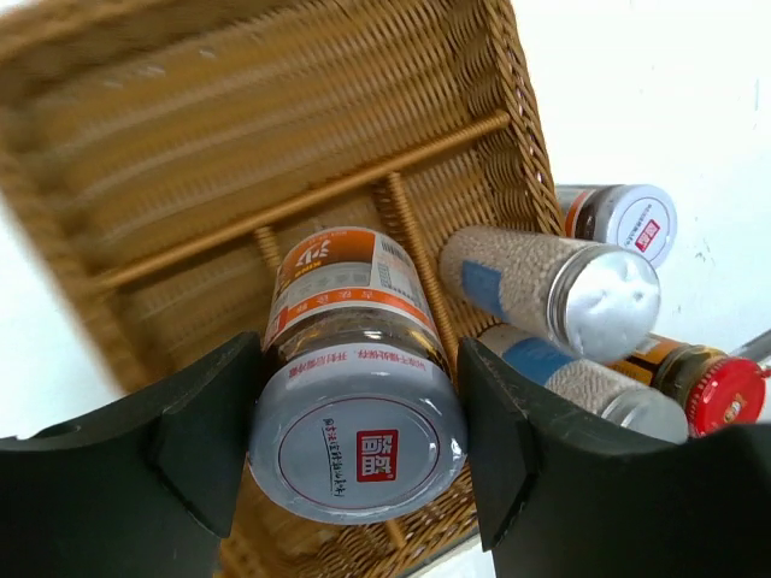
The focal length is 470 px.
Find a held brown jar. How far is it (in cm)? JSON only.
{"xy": [355, 422], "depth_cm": 12.2}
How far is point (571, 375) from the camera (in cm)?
29.4
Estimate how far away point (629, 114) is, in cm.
40.1
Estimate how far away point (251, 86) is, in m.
0.292
